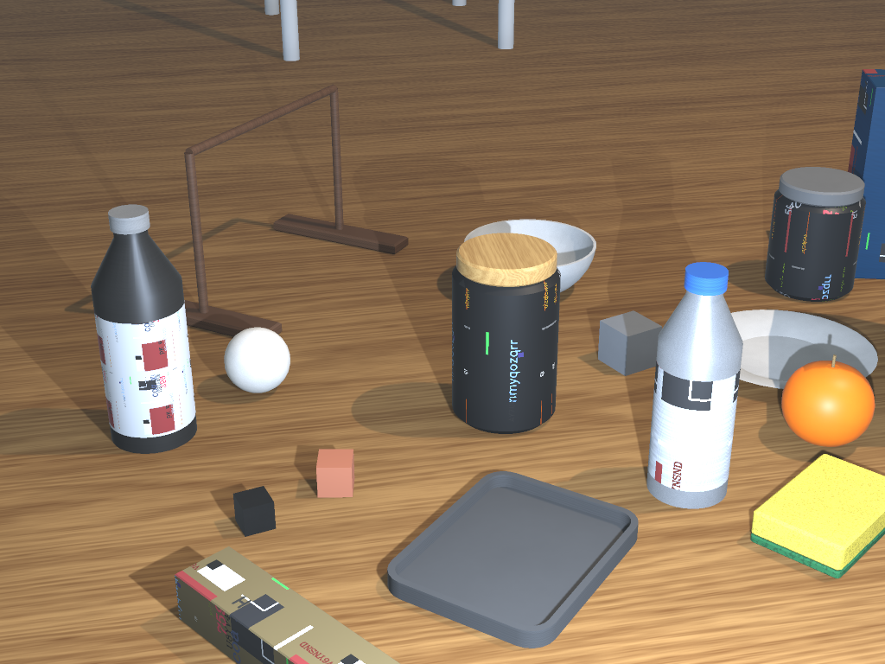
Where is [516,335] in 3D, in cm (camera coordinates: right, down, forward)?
(5.8, 0.2, 99.9)

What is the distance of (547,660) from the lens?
79.5cm

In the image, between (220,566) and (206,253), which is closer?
(220,566)

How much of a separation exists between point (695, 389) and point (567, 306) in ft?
1.237

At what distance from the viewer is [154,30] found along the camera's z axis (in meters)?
2.387

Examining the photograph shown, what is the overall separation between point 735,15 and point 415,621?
6.360 feet

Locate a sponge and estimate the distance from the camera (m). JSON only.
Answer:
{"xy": [824, 516], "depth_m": 0.890}

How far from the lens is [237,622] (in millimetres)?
774

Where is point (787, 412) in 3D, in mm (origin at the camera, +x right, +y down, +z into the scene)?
(276, 65, 1014)

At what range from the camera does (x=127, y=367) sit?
98.6cm

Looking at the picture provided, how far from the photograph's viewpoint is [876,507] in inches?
35.45

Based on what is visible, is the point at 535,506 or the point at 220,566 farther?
the point at 535,506

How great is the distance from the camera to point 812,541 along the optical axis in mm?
871

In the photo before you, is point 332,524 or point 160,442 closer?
point 332,524

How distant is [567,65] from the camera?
214.0 cm

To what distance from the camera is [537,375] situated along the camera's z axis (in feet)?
3.356

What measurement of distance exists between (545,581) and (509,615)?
4.4 cm

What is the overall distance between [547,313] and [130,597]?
1.254 ft
